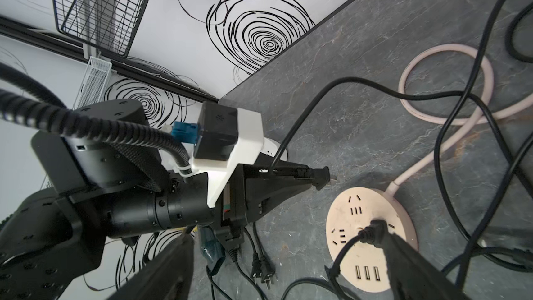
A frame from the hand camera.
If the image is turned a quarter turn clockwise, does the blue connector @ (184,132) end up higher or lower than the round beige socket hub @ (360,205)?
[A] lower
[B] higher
B
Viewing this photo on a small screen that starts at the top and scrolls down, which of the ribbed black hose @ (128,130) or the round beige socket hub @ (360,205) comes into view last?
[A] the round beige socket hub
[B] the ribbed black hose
A
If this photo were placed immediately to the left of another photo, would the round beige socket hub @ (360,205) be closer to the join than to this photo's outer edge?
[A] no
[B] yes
B
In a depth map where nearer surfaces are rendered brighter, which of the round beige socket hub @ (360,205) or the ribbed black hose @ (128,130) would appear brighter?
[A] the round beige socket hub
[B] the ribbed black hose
B
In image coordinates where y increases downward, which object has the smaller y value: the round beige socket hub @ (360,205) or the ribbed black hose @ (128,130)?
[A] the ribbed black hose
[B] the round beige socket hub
A
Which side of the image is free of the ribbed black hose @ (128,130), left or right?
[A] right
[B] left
A
